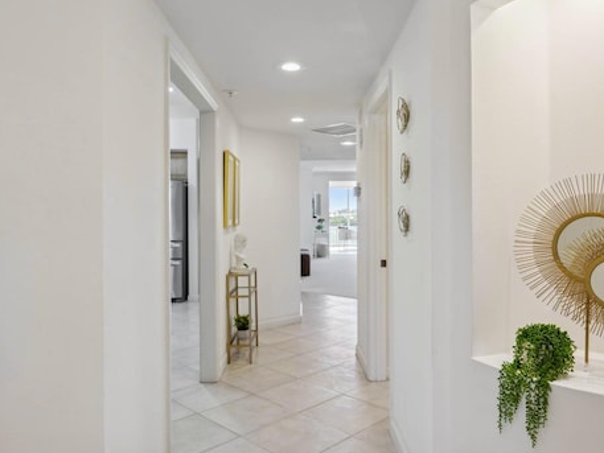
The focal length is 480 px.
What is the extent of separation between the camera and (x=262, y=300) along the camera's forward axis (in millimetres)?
5376

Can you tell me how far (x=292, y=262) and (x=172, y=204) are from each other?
214 centimetres

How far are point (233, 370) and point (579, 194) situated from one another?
3.03 metres

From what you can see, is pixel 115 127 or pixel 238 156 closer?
pixel 115 127

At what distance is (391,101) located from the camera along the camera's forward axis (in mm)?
2744

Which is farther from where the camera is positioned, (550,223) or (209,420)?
(209,420)

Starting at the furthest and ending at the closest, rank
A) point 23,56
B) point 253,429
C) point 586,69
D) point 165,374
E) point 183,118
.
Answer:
1. point 183,118
2. point 253,429
3. point 165,374
4. point 586,69
5. point 23,56

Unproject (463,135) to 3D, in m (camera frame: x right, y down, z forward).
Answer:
(0.62, -0.35, 1.82)

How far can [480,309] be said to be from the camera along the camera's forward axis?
1.81 m

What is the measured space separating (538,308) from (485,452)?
58cm

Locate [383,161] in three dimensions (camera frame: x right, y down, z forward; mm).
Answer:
(647, -512, 3747)

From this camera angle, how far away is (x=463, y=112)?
182 centimetres

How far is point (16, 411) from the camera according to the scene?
150 cm

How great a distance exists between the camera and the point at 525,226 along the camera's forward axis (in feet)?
6.02

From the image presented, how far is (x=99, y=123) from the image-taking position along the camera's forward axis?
155 centimetres

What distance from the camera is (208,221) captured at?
3702mm

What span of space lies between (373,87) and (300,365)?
2.36 meters

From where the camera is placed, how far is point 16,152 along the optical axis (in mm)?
1468

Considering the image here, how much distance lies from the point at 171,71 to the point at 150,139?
2.37 ft

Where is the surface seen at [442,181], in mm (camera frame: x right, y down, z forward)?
(563, -181, 1912)

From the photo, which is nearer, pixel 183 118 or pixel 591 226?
pixel 591 226

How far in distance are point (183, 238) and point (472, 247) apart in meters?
5.63

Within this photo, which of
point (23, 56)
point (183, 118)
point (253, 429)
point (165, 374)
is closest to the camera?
point (23, 56)
